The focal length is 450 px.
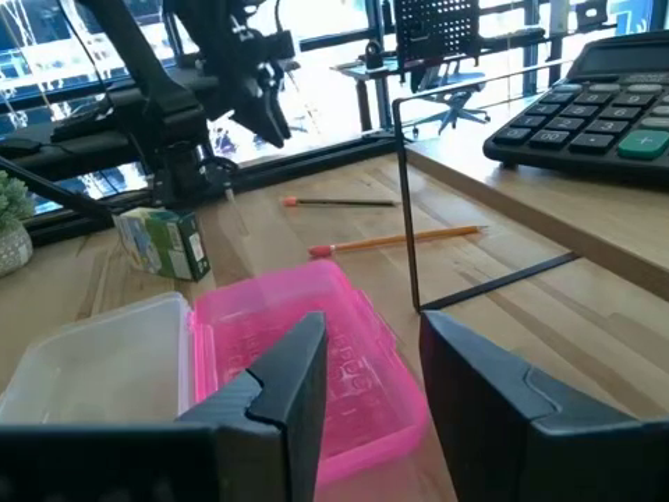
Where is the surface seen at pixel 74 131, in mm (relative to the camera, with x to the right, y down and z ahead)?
(-595, -273, 1034)

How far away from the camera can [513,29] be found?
2689 millimetres

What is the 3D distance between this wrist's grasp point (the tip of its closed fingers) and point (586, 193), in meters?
0.153

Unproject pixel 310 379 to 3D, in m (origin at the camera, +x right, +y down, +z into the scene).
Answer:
(-0.004, 0.021, 0.075)

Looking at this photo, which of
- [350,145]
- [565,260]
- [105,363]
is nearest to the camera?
[105,363]

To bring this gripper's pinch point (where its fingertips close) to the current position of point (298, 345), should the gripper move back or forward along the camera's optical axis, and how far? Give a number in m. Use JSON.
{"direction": "back", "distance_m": 0.024}

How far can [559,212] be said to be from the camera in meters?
0.198

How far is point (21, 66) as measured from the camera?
2907 millimetres

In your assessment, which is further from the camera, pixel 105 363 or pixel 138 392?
pixel 105 363

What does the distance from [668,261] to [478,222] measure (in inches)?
14.51

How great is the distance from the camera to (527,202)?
8.31 inches

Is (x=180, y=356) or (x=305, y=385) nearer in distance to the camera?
(x=305, y=385)

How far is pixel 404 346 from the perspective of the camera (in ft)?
1.169

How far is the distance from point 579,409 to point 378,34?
12.976 ft

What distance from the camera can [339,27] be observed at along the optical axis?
11.534 ft

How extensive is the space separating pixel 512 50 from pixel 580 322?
2803 millimetres

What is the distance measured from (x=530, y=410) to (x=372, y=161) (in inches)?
29.09

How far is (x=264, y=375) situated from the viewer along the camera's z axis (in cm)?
7.2

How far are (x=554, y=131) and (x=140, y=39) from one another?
0.593m

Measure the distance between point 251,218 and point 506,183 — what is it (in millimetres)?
452

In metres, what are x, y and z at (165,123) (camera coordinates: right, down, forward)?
(-0.240, -0.181, 0.642)

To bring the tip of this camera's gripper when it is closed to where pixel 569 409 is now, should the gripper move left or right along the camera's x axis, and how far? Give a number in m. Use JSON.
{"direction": "right", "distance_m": 0.021}

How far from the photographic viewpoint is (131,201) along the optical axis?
74.1 cm

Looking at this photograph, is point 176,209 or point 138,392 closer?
point 138,392

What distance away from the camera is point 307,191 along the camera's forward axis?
0.697 m

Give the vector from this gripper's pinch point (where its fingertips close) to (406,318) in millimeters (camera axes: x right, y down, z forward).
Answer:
(50, 39, 276)

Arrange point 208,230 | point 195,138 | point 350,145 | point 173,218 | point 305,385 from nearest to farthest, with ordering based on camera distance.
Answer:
point 305,385, point 173,218, point 208,230, point 195,138, point 350,145
